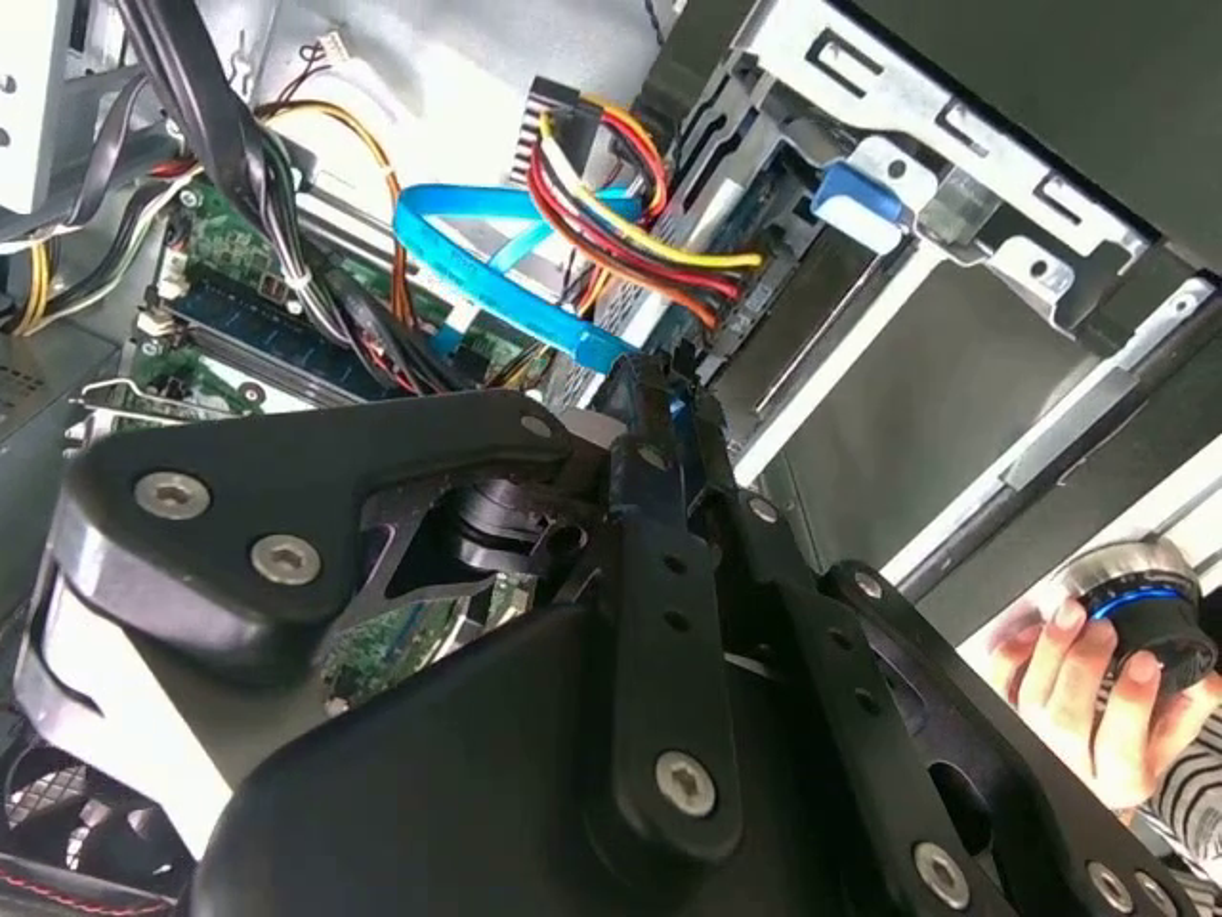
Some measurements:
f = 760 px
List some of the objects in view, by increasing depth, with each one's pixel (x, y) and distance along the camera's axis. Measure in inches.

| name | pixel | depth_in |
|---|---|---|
| multicolored wire bundle | [619, 247] | 6.0 |
| black cable bundle | [241, 157] | 7.4 |
| black cable bundle | [113, 134] | 8.0 |
| black cable bundle | [403, 348] | 9.9 |
| black cable bundle | [144, 197] | 10.9 |
| black RAM module | [228, 319] | 11.3 |
| multicolored wire bundle | [31, 318] | 11.6 |

